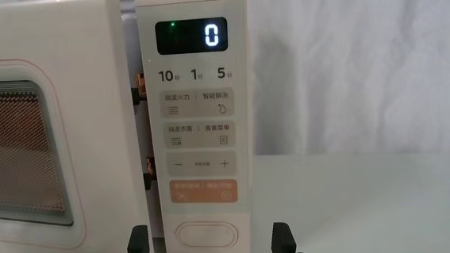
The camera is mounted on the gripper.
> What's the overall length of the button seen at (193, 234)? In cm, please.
5.7 cm.
